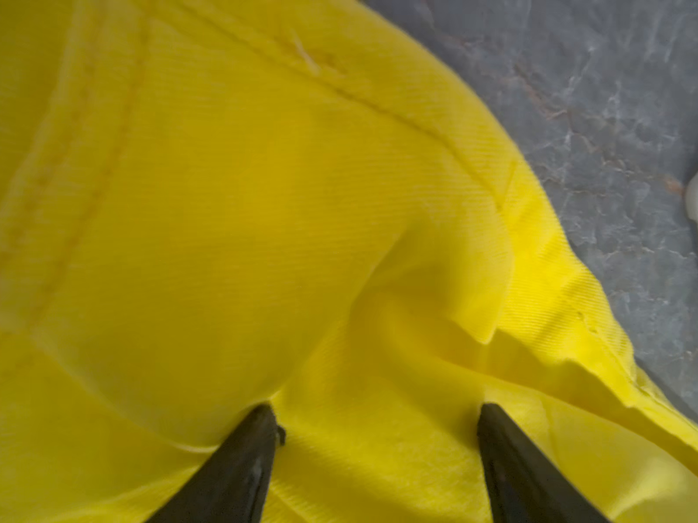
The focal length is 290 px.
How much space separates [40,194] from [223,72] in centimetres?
4.9

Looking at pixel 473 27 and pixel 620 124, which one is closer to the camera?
pixel 473 27

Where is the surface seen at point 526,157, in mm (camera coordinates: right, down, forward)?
(69, -38, 109)

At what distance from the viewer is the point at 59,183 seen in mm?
72

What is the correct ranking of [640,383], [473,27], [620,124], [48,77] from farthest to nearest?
[640,383]
[620,124]
[473,27]
[48,77]

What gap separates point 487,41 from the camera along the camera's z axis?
9.4 centimetres

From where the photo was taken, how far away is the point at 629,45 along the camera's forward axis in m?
0.11

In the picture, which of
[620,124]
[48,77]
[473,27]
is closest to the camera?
[48,77]

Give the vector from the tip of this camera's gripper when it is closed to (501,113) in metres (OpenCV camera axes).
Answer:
(0.049, -0.099, 0.006)

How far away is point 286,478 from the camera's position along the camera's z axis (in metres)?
0.10

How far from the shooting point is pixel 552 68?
0.10 meters

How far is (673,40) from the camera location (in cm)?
11.8

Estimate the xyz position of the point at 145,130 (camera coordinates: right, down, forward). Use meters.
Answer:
(-0.049, -0.030, 0.074)

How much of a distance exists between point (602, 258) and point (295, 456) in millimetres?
158

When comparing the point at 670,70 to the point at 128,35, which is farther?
the point at 670,70

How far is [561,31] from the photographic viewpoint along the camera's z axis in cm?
10.1

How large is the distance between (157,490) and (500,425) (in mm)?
103

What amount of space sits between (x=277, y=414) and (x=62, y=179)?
0.262 ft

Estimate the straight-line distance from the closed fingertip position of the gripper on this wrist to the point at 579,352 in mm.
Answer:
109

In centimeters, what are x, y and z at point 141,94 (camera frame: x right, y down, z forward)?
(-4.9, -3.7, 7.2)

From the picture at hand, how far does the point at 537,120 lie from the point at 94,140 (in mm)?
137

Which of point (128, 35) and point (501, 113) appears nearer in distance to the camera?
point (128, 35)

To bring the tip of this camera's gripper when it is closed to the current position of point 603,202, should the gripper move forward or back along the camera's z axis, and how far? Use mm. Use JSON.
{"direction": "forward", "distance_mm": 31}

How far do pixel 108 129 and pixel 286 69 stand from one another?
4.4 centimetres

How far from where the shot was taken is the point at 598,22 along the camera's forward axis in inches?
4.13

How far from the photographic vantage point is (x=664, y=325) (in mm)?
166

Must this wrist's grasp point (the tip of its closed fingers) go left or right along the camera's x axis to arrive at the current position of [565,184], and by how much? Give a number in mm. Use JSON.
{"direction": "right", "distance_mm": 85}
